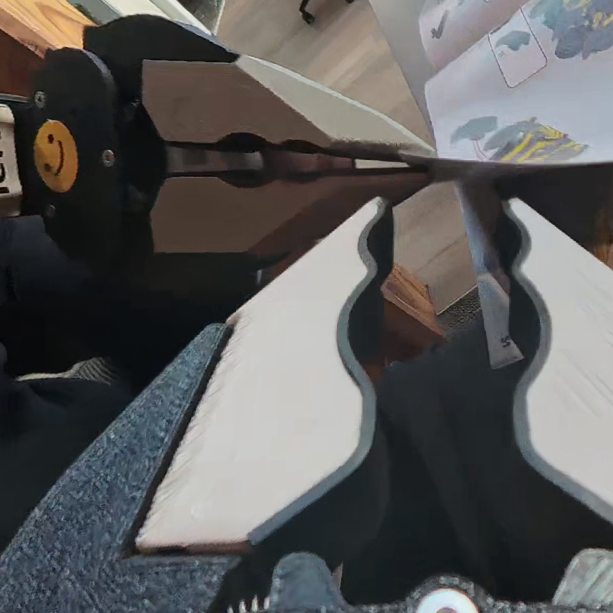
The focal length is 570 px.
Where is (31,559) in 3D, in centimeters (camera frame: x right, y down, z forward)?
(-2.7, 2.6, 7.2)

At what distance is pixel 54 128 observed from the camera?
0.223m

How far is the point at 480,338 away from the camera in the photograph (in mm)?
326

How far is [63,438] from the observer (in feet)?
0.827

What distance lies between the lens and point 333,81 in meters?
2.525

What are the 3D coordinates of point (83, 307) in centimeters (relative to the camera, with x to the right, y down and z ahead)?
(-12.4, -0.2, 38.6)

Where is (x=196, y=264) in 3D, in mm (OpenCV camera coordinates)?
(-31, -14, 196)

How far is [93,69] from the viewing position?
0.202 m

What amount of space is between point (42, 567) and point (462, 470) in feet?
0.742

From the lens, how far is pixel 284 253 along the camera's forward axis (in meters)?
0.175

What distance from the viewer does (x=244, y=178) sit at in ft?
0.590

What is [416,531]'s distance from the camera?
0.244m

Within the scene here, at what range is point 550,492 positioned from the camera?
0.066 metres
